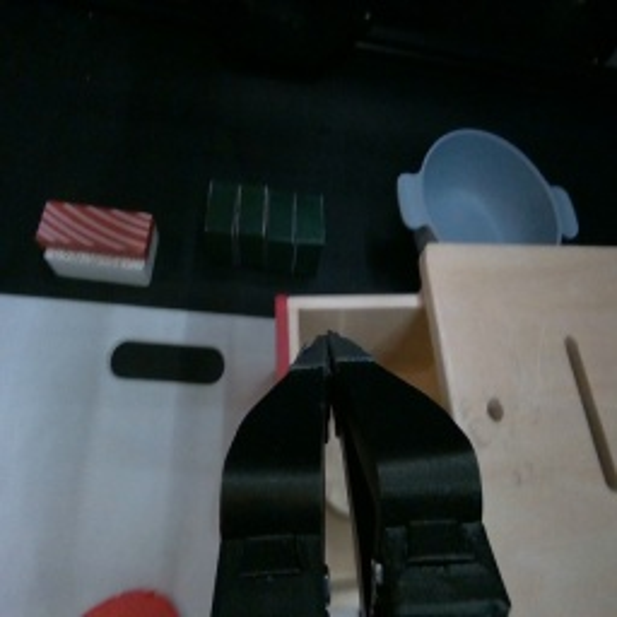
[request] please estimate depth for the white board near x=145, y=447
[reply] Roughly 10.7 inches
